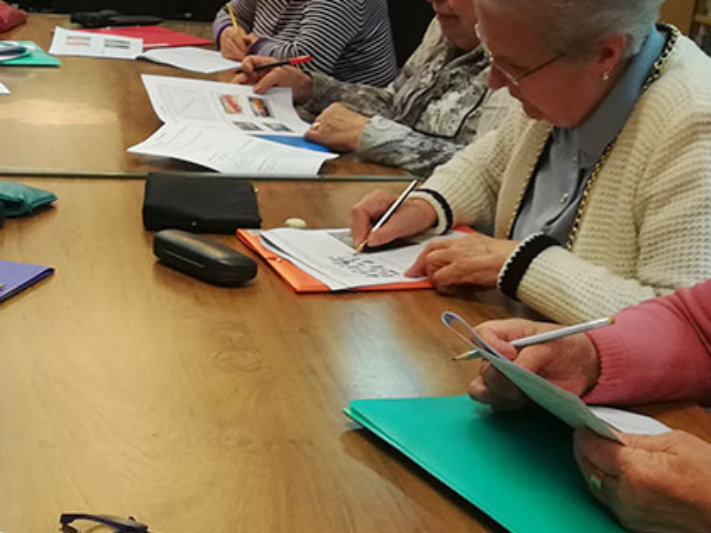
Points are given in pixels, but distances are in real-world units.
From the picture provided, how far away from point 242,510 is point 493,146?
122 cm

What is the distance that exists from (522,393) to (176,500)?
40cm

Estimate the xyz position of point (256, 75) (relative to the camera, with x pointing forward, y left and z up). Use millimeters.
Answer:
(3062, 258, 495)

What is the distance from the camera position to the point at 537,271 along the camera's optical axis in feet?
5.47

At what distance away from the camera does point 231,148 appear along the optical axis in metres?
2.40

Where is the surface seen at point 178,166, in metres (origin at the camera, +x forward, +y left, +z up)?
(2.30, 0.35, 0.20)

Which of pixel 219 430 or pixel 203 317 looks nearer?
pixel 219 430

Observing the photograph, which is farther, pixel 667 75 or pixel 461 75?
pixel 461 75

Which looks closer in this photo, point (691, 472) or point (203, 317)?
point (691, 472)

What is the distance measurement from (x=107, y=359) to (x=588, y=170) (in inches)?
33.6

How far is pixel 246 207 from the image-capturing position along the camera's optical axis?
6.40ft

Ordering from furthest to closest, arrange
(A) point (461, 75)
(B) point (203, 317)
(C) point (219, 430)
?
(A) point (461, 75)
(B) point (203, 317)
(C) point (219, 430)

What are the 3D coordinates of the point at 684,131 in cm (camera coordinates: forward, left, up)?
(171, -46, 19)

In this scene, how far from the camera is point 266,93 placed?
2.98 m

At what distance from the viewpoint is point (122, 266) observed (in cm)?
171

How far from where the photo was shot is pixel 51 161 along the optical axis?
2.22 m

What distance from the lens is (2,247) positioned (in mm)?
1741

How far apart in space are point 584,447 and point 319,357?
1.38 feet

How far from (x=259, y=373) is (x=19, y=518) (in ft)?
1.35

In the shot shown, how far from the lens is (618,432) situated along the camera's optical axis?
3.66 feet

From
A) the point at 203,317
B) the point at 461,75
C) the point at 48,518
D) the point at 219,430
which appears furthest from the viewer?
the point at 461,75

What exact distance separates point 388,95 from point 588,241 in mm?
1377

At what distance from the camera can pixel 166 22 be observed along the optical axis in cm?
412
